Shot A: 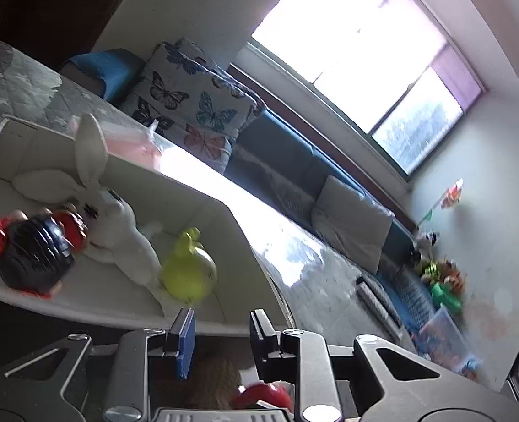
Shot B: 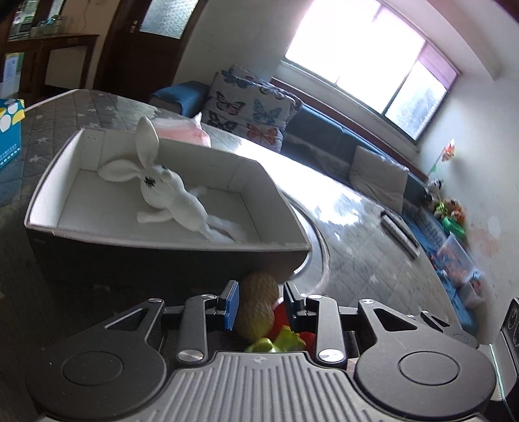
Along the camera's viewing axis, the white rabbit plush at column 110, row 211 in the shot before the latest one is 0.9 feet out.
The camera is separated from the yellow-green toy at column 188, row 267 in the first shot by 0.9 feet.
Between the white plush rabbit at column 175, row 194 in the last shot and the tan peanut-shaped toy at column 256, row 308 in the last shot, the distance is 0.5 feet.
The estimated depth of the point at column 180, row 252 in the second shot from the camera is 0.6 feet.
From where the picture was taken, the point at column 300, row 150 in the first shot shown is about 6.7 feet away.
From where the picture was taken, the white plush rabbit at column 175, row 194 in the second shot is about 0.9 feet away.
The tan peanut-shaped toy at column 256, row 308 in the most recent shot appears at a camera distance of 0.7 feet.
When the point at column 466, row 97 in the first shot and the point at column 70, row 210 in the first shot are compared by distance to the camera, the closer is the point at column 70, row 210 in the first shot.
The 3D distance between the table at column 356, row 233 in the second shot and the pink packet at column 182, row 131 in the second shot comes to 1.3 feet.
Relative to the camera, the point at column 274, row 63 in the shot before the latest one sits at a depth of 8.0 feet.
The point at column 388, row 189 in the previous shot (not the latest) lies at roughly 9.7 feet from the camera.
